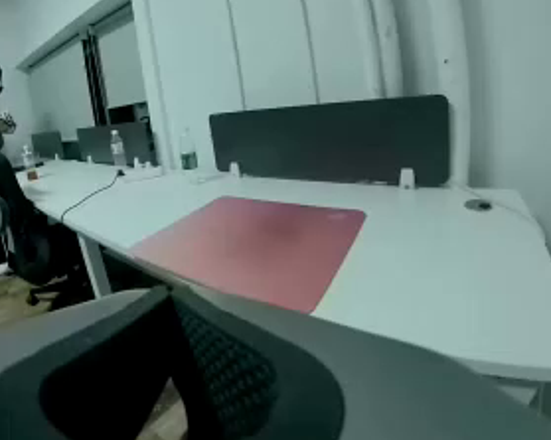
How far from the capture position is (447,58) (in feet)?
2.33

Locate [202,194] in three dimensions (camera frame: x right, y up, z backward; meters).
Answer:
(-0.241, 0.082, -0.988)

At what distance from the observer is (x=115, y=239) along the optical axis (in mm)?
705

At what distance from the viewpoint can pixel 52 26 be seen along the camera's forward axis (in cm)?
141.5

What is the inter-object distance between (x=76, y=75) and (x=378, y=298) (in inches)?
91.04

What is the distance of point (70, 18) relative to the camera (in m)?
1.30

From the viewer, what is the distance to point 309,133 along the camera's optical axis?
3.078 ft

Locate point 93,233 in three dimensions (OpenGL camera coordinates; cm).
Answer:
(-50.1, -6.0, -74.7)

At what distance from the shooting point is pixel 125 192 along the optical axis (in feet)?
3.49

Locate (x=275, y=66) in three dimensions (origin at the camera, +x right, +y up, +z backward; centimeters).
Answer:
(2.4, 54.4, -99.8)

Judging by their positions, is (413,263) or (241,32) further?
(241,32)

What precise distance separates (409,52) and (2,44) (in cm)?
325.0

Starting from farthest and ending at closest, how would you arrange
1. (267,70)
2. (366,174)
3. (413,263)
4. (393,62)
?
(267,70), (366,174), (393,62), (413,263)

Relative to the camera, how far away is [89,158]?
5.332 feet

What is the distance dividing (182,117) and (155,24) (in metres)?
0.48

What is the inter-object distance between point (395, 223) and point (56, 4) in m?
2.35

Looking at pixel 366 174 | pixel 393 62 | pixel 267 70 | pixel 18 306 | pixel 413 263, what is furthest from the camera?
pixel 18 306

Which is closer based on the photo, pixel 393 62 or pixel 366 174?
pixel 393 62

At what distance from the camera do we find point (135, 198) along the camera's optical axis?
3.257ft

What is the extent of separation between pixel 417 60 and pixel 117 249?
99.0 cm

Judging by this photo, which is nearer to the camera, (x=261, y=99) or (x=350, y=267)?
(x=350, y=267)

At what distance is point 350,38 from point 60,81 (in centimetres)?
224.2

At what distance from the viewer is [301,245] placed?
66.3cm
